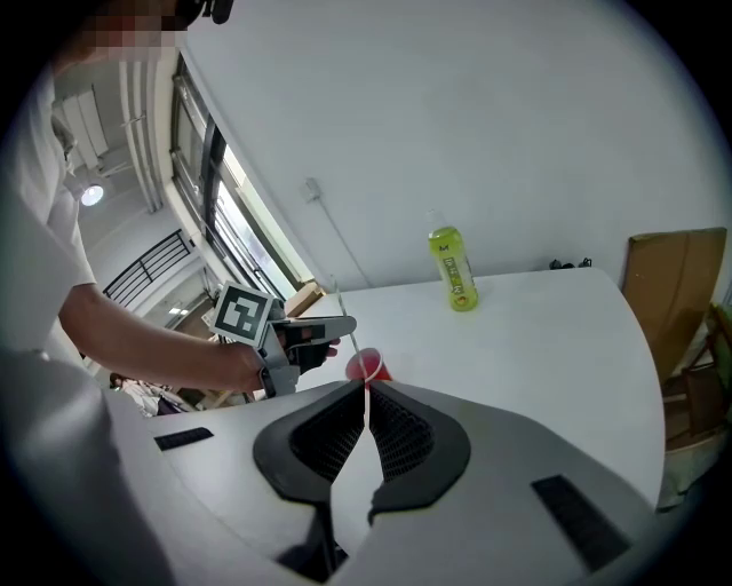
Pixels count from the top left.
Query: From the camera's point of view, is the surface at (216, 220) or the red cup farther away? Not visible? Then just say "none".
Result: the surface at (216, 220)
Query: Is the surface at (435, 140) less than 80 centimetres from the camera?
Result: yes
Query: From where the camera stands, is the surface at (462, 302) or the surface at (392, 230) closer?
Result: the surface at (462, 302)
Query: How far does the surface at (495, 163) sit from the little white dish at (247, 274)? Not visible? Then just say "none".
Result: none
